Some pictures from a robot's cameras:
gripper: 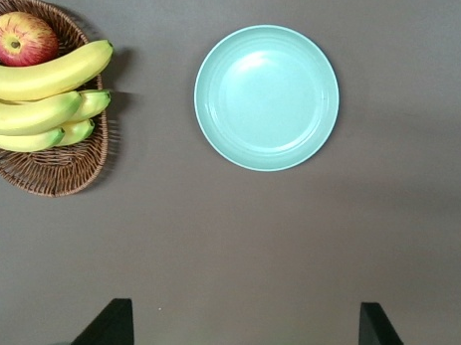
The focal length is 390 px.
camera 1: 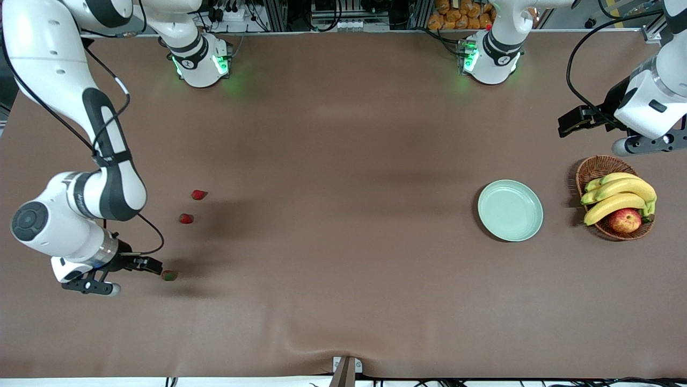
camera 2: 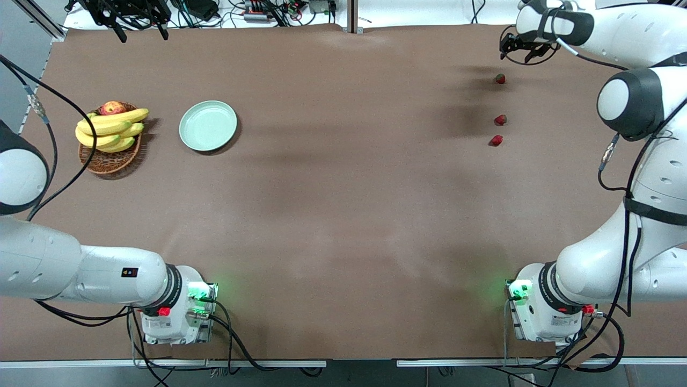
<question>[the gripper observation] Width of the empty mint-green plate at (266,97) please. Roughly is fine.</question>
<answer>200 mm</answer>
